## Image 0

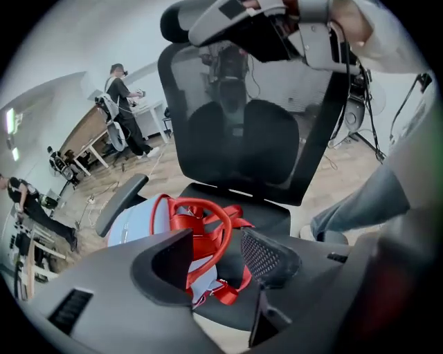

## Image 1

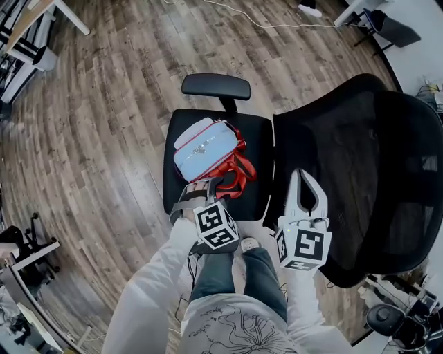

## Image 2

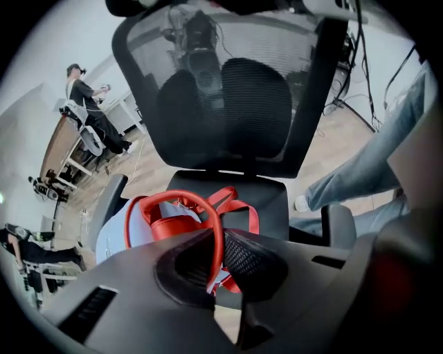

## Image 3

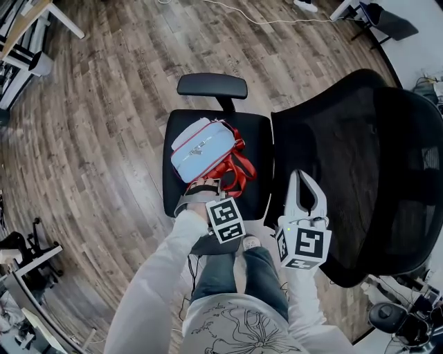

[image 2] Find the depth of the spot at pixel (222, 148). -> 28.6 centimeters
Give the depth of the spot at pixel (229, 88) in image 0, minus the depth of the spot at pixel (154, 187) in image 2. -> -79.2 centimeters
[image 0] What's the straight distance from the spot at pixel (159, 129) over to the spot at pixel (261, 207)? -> 206.9 centimeters
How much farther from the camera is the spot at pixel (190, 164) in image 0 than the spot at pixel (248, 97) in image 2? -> 21.3 centimeters
